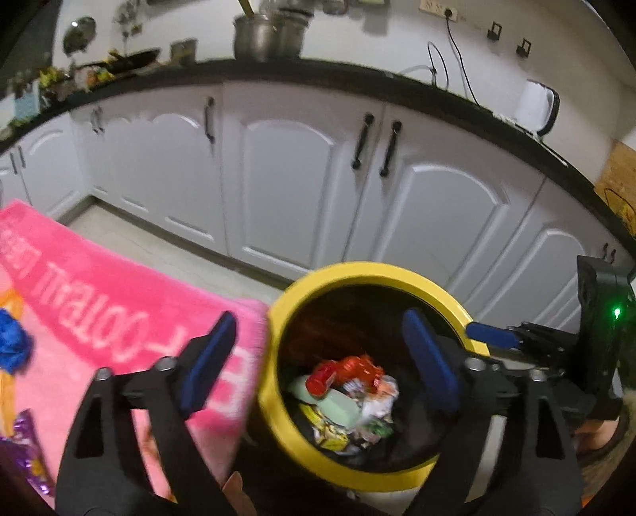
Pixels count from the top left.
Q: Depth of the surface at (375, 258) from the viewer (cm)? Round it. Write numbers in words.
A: sixty-four centimetres
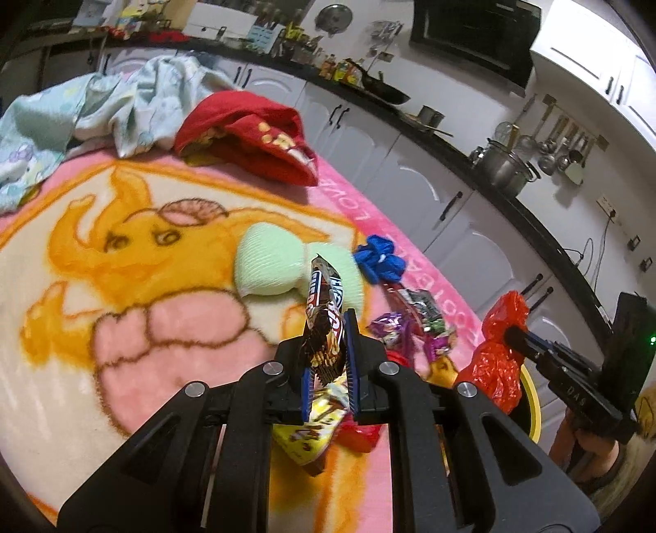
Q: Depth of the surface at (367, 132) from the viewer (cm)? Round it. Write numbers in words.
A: one hundred five centimetres
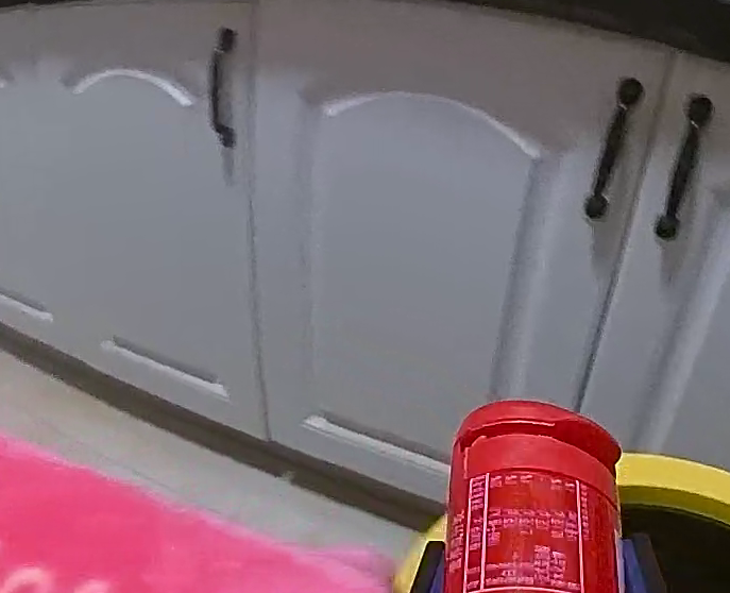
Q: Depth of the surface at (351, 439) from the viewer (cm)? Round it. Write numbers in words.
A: eighty-three centimetres
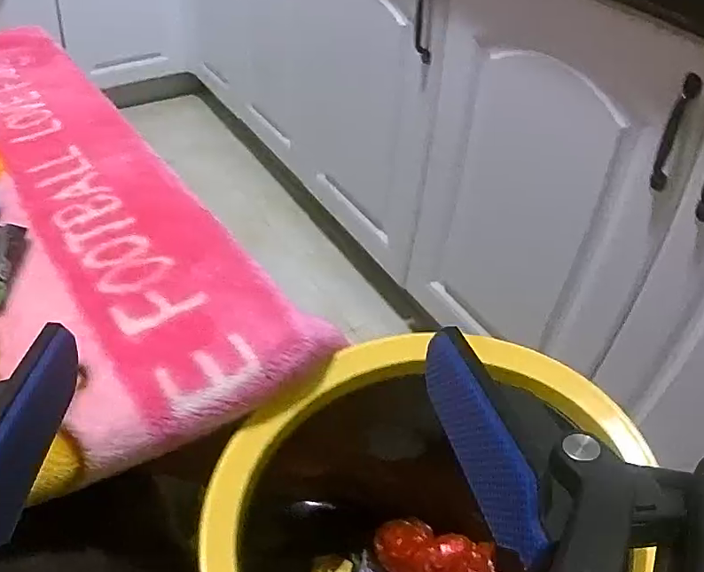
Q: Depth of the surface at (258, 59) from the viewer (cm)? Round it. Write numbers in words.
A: one hundred twenty-five centimetres
